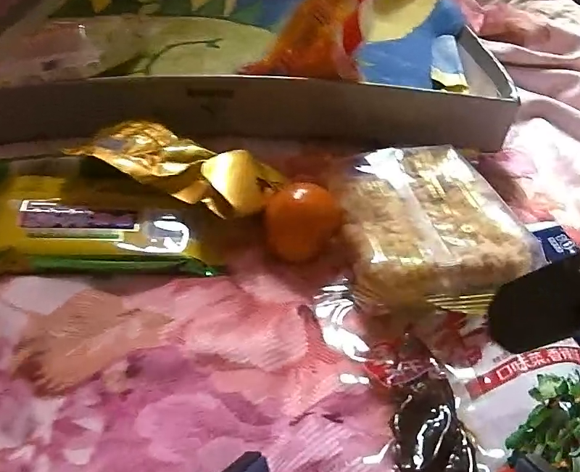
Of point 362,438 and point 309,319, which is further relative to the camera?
point 309,319

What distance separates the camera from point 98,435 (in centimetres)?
15.8

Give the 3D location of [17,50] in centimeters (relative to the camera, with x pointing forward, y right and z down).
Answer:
(24.4, -14.4, -10.0)

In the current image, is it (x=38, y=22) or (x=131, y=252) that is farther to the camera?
(x=38, y=22)

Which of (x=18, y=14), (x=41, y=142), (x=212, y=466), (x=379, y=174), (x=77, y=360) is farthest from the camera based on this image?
(x=18, y=14)

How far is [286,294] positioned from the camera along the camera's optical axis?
0.715 ft

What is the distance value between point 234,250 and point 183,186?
3.6cm

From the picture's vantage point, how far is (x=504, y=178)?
308 mm

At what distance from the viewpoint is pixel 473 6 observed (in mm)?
476

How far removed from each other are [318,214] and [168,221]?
0.063 m

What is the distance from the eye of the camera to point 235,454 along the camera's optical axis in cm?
15.8

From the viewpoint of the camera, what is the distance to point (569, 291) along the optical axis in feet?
0.346

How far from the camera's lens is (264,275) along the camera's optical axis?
0.731 feet

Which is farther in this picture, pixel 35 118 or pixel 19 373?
pixel 35 118

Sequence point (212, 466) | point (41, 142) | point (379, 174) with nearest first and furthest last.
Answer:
point (212, 466) < point (379, 174) < point (41, 142)

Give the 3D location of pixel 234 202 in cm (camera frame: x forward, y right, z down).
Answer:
(21.6, -2.2, -1.3)

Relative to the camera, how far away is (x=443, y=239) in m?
0.211

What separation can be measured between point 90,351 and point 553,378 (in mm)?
170

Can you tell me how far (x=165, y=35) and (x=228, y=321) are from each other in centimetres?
28.6

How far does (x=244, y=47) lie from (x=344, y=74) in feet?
0.490

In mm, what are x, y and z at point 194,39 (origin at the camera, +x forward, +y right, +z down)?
(394, -77, -152)

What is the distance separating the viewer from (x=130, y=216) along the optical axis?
8.80 inches

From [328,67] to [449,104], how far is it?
69 millimetres
